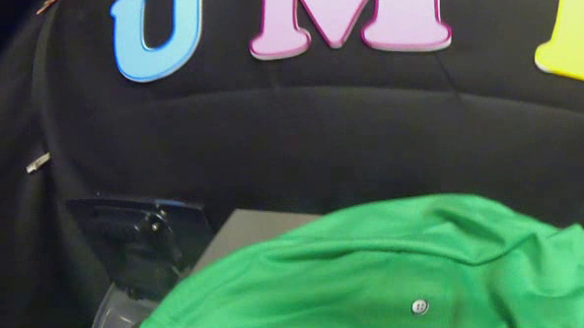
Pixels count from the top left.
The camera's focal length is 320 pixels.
point (574, 191) depth (from camera) (centimeters):
47
point (214, 61) z distance from camera (centimeters):
61
greater camera distance (point (427, 131), point (525, 87)):
point (427, 131)
point (497, 77) depth (from camera) (centimeters):
44
point (193, 144) z distance from camera (centimeters):
72
measured distance point (525, 87) to point (193, 144) (centimeters):
68
point (574, 191) distance from point (214, 61) (centimeters):
80
point (497, 77) → point (427, 131) length (centimeters):
17
